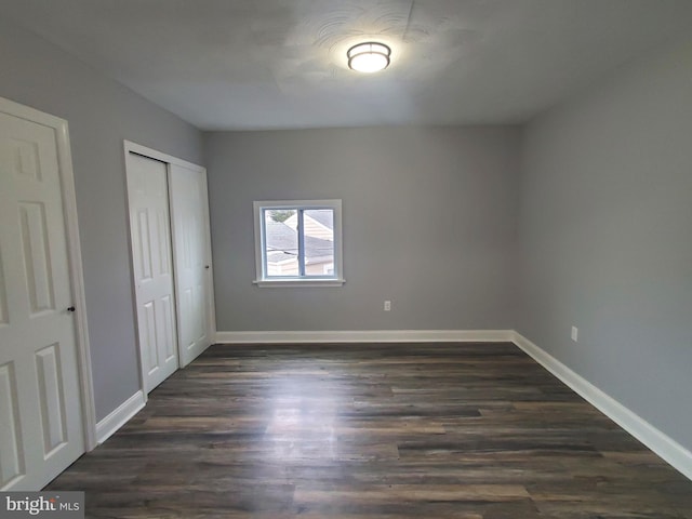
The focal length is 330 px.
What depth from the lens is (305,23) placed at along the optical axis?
173 centimetres

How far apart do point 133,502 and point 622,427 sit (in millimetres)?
3087

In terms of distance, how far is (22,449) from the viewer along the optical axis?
5.62 ft

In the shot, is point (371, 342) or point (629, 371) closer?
point (629, 371)

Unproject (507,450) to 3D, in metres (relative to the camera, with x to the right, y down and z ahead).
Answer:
(1.02, 1.21, 2.08)

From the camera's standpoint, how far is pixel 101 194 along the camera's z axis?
2.25 metres

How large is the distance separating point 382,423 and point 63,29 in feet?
9.99

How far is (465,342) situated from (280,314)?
2265 millimetres

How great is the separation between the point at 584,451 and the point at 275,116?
142 inches

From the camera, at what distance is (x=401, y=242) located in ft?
12.8

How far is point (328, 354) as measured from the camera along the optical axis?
3.67 metres

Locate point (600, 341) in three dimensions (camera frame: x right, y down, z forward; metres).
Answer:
(1.96, 0.63, 2.54)

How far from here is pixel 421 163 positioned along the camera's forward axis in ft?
12.5

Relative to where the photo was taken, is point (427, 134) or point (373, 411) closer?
point (373, 411)

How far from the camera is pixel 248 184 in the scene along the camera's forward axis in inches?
153

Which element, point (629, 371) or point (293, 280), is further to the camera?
point (293, 280)

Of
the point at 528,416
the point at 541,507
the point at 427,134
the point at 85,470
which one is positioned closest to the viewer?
the point at 541,507

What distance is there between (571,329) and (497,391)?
0.86 metres

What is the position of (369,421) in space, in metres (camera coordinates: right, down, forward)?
(0.17, 1.18, 2.42)

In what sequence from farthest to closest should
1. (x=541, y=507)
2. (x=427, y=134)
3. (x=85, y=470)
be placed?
(x=427, y=134)
(x=85, y=470)
(x=541, y=507)

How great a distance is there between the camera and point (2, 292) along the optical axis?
1.63 meters

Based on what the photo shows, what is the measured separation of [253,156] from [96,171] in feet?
6.05

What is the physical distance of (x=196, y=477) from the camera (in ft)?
6.22
